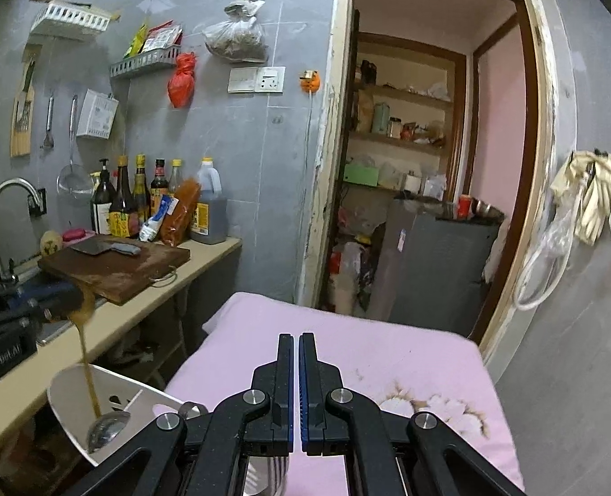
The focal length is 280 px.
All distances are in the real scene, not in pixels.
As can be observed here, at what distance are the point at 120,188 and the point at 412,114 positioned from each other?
6.495 feet

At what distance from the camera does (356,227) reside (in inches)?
78.70

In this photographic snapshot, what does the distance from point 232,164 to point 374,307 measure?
114.8 cm

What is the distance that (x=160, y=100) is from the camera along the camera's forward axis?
2.509 ft

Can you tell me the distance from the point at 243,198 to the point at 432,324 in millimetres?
1046

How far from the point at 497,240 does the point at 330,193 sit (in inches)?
32.89

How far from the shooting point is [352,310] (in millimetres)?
1853

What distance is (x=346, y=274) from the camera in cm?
177.1

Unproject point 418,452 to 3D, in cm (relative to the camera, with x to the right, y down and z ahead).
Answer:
(3.1, 5.2, 5.3)

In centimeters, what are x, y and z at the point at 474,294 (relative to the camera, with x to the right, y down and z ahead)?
(82.1, 20.4, 114.1)

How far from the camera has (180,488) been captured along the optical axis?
1.73 inches

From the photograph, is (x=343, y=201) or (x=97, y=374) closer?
(x=97, y=374)

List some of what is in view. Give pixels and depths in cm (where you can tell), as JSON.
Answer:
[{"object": "white holder", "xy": [64, 394]}, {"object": "gold-handled spoon", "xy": [84, 358]}, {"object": "pink cloth", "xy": [378, 350], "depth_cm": 42.4}]

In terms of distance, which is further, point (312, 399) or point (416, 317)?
point (416, 317)

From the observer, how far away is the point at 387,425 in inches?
2.57

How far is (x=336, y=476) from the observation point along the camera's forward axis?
0.686 ft

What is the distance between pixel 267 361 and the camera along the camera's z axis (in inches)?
14.56
